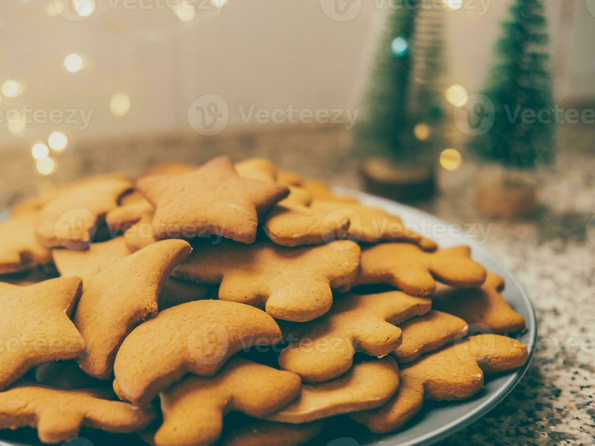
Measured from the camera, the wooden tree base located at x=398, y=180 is 61.6 centimetres away.
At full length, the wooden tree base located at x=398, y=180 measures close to 4.6 centimetres.
